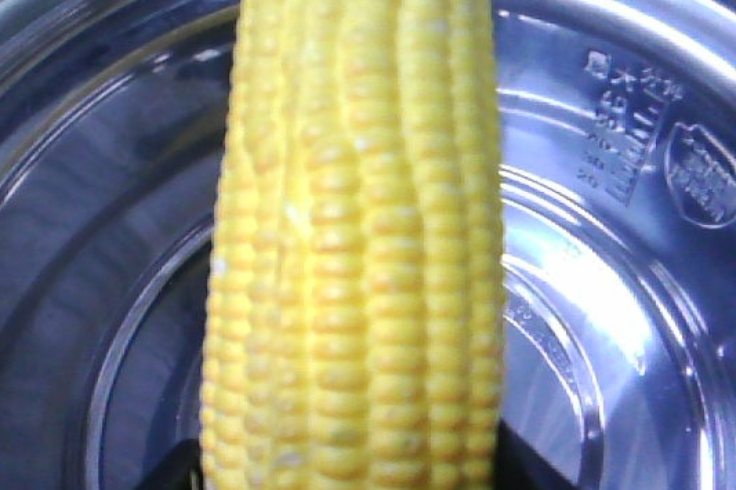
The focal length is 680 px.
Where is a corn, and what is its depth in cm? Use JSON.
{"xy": [348, 394], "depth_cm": 9.2}
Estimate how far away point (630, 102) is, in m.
0.18
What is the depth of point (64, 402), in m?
0.19
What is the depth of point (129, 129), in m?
0.20
